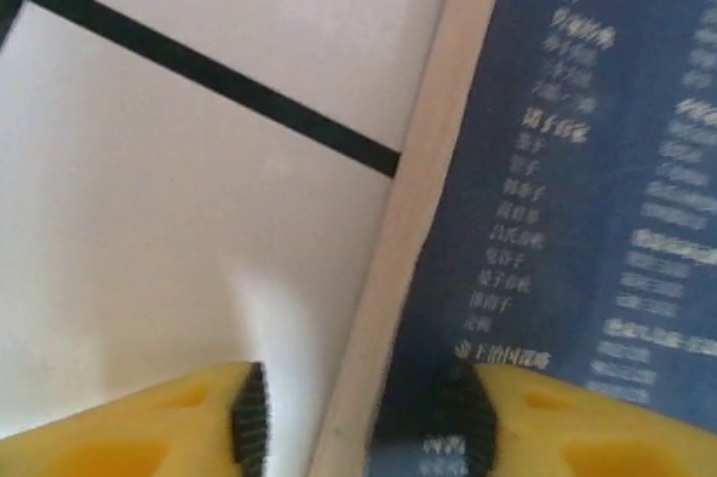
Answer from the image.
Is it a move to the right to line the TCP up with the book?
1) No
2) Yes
2
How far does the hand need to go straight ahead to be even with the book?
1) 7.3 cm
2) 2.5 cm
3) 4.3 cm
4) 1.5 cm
2
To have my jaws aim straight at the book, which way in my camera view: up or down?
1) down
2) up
2
